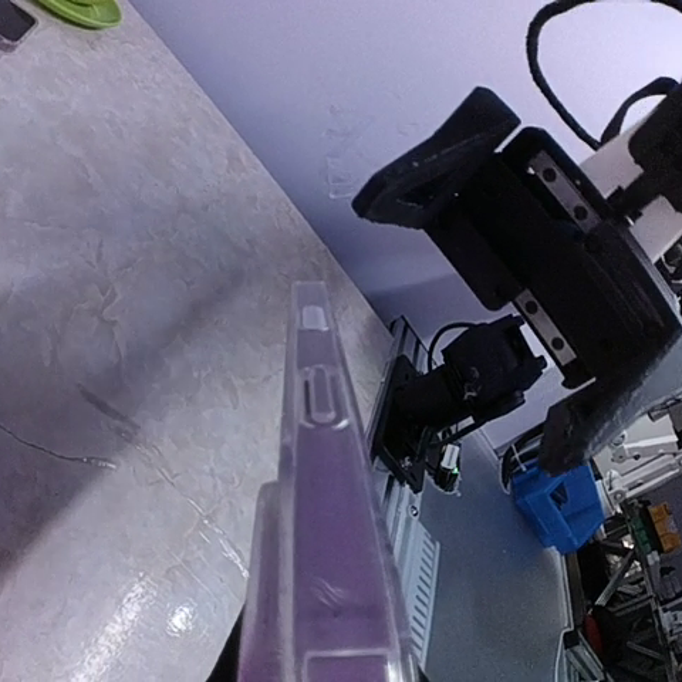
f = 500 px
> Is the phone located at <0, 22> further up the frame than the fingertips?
yes
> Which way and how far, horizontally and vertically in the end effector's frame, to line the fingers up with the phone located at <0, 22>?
left 24.6 centimeters, up 18.9 centimeters
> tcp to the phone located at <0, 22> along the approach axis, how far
31.5 centimeters
